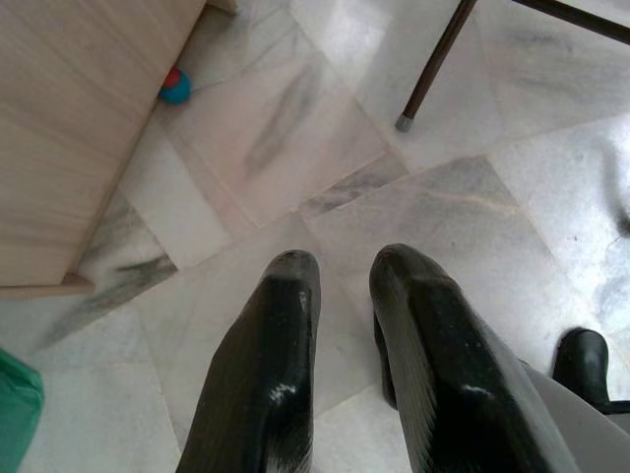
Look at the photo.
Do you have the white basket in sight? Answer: No
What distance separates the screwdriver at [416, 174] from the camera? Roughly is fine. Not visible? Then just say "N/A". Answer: N/A
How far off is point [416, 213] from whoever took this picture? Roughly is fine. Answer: 683 mm
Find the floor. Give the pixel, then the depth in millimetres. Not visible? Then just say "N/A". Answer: [296, 128], 725 mm
